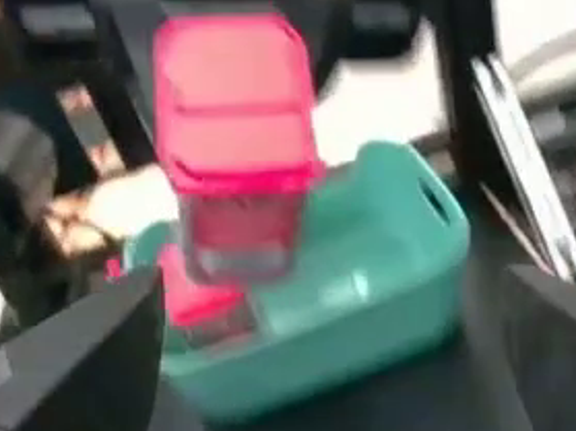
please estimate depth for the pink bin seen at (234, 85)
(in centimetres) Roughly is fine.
21
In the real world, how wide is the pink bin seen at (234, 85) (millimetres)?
48
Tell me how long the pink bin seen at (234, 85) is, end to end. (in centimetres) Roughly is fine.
10
